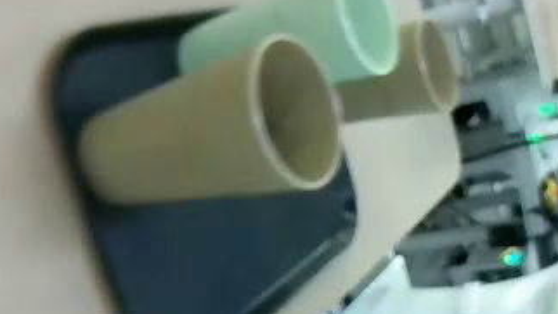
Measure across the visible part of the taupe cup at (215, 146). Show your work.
Real span ≈ 7.3 cm
Edge pixels: (184, 76), (237, 195)
Span in pixels = √((237 − 184)² + (195 − 76)²) = 130 px
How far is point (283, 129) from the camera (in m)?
0.39
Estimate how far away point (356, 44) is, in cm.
41.6
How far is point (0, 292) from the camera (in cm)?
33.5
